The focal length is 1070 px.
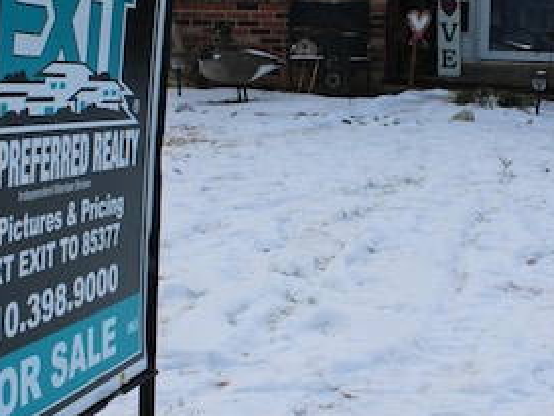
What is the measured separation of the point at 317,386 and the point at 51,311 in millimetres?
1284

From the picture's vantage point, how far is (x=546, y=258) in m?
4.39

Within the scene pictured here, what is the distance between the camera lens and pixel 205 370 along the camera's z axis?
330cm

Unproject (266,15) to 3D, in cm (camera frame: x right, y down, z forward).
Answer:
(-10, -186, 1024)

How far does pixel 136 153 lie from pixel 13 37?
55cm

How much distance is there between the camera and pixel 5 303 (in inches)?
74.9

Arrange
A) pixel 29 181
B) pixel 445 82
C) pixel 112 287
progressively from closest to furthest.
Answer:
pixel 29 181 < pixel 112 287 < pixel 445 82

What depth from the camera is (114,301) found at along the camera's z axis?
7.61 ft

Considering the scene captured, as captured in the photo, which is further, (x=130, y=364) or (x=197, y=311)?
(x=197, y=311)

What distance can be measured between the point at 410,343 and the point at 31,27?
2000 mm

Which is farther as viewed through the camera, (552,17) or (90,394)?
(552,17)

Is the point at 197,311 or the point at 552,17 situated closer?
the point at 197,311

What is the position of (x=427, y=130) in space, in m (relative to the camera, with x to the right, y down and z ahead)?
(1.04, -0.54, 7.36)

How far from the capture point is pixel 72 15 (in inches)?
79.3

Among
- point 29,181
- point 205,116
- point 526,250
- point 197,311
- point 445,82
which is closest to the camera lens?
point 29,181

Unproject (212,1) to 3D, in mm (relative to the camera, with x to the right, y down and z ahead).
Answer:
(-634, -2026, 10424)

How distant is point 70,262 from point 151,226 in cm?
34

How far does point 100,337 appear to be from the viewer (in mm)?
2266

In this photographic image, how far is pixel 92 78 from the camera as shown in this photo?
212 cm

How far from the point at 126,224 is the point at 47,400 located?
43 cm

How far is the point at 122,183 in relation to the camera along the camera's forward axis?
2.29m

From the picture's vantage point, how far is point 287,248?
4.50 m

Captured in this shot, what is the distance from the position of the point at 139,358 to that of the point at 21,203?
0.64 m
